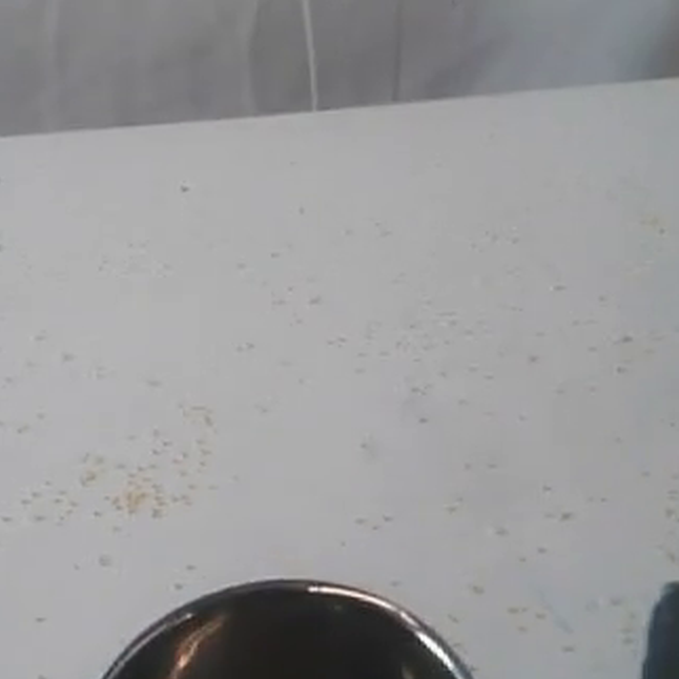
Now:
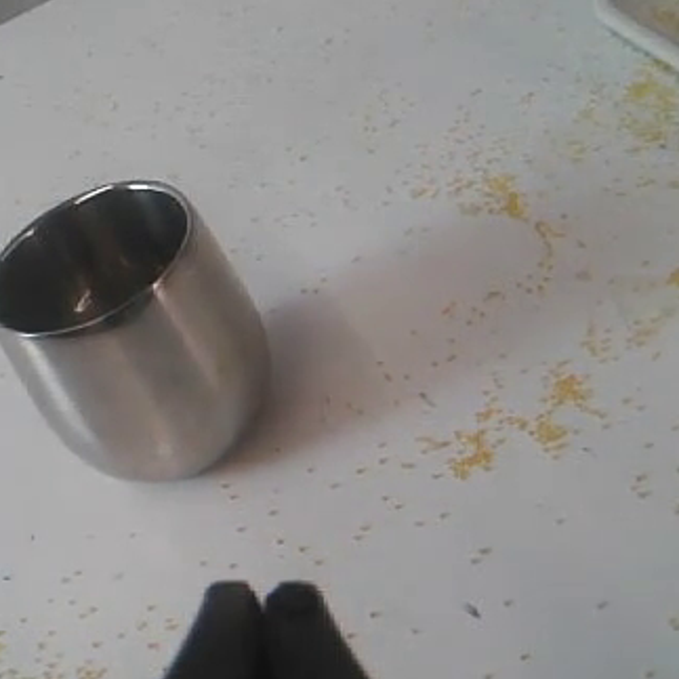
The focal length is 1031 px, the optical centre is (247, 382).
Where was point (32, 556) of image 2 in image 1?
out of view
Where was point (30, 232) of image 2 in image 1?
[194, 618]
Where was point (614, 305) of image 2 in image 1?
out of view
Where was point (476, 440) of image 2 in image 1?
out of view
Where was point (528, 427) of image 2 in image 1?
out of view
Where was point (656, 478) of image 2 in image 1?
out of view
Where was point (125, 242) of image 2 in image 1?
out of view
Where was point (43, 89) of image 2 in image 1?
[230, 230]
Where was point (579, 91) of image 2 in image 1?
out of view
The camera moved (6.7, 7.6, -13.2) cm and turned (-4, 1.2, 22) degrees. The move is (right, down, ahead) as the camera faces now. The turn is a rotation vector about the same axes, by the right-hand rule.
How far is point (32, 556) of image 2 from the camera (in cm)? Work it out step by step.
Same point in image 1: out of view, so can't triangulate
Depth by eye: about 32.9 cm
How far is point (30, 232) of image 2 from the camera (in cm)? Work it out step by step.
Same point in image 1: (194, 618)
Lens distortion: small
Corrected for the turn = (194, 618) rotated by (4, -1.2, -22) degrees = (251, 552)
Disparity in y = 552 - 232 = 320 px
Pixels from centre = 552 - 382 = 170 px
Depth = (focal length * move down - pixels from centre * move ahead) / disparity = (1031 * 7.6 - 170 * (-13.2)) / 320 = (7835.6 - (-2244)) / 320 = 10079.6 / 320 = 31.5 cm
